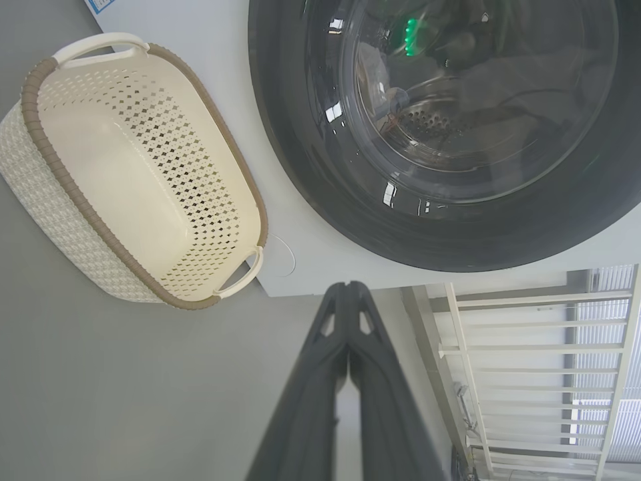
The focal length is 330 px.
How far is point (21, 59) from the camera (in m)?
0.34
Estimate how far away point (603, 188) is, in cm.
34.7
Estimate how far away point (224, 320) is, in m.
0.55
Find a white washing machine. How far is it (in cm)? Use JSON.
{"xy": [497, 111], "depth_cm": 39.4}
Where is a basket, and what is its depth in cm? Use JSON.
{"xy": [123, 169], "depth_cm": 43.4}
